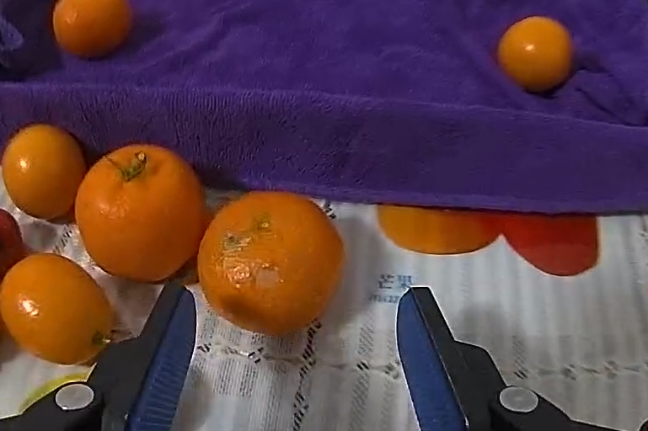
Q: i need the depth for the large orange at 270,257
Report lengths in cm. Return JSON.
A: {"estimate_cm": 13.4}
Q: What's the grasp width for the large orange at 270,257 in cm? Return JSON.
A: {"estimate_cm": 3.9}
